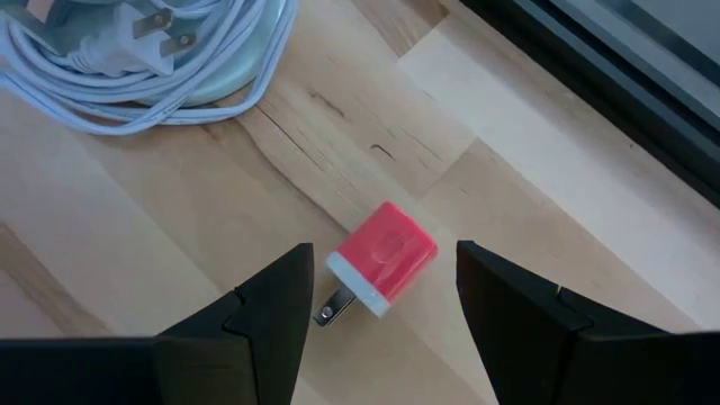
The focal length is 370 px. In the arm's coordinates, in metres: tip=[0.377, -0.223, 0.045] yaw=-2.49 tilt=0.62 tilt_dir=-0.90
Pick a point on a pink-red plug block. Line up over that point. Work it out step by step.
Pink-red plug block: pixel (383, 258)
Where the gripper would land: (388, 267)
Error right in the image ≈ -0.001 m
Error up in the image ≈ 0.003 m
Image right, in the arm's axes = (cos(yaw), sin(yaw)) = (cos(-2.49), sin(-2.49)) = (-0.795, -0.606)
Image up, in the arm's axes = (-sin(yaw), cos(yaw)) = (0.606, -0.795)
Move = error right * image right + error up * image up = -0.001 * (-0.795, -0.606) + 0.003 * (0.606, -0.795) = (0.003, -0.002) m
New position = tip + move = (0.377, -0.223) + (0.003, -0.002) = (0.380, -0.225) m
Length of the move = sqrt(0.003^2 + (-0.002)^2) = 0.004 m
Lined up to begin with (within 0.02 m)? 0.004 < 0.02, so yes
